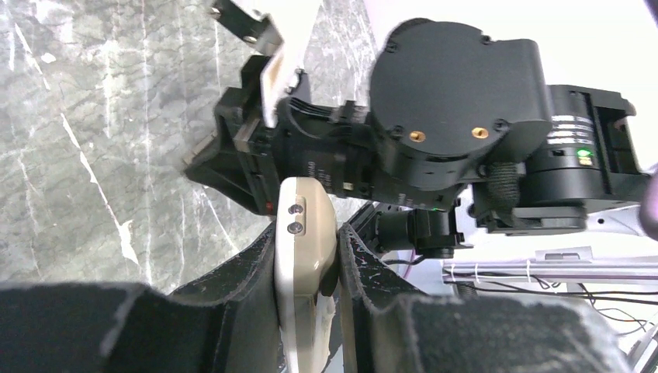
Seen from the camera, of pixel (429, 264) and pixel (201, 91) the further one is pixel (429, 264).
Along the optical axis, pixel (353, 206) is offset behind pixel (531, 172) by 34.2 centimeters.
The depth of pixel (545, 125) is 11.9 centimeters.
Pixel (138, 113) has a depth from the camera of 26.6 centimeters.
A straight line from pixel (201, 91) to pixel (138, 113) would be 6.9 centimeters long.
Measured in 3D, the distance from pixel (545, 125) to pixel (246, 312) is 11.8 centimeters.
